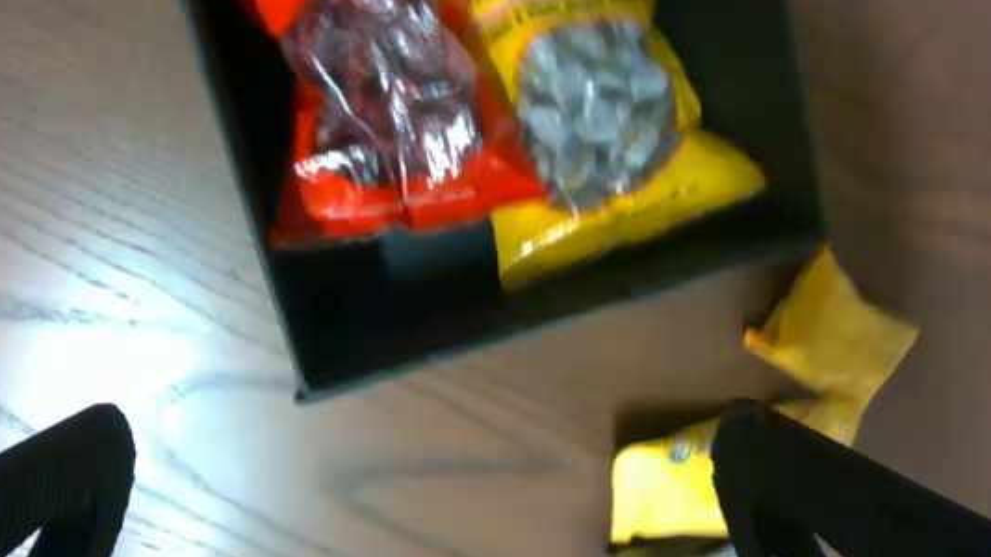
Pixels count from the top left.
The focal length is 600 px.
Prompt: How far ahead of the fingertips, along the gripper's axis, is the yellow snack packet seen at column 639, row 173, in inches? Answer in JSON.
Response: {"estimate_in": 6.4}

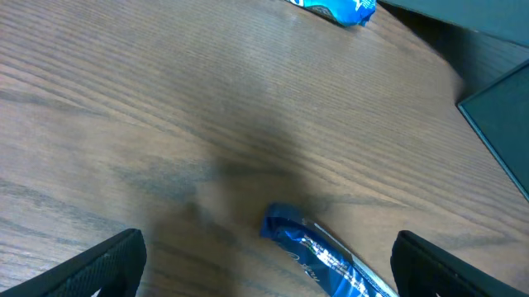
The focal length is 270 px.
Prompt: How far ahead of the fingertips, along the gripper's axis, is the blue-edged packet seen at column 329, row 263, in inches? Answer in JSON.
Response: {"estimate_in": 2.3}

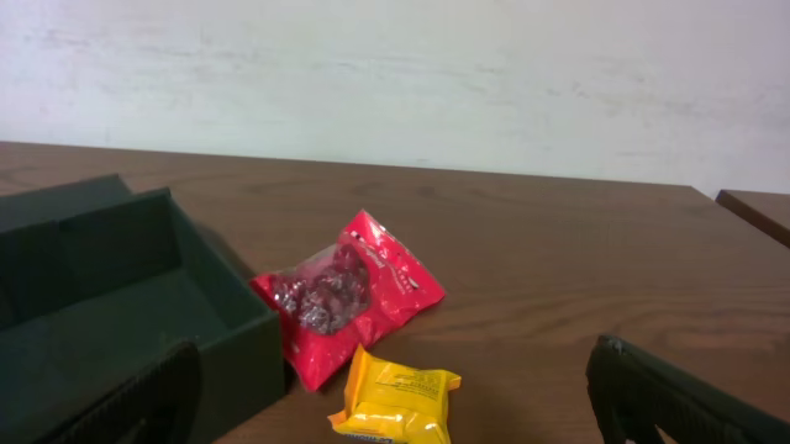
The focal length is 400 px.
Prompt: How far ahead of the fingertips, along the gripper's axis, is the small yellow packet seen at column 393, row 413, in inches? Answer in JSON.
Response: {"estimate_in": 3.9}

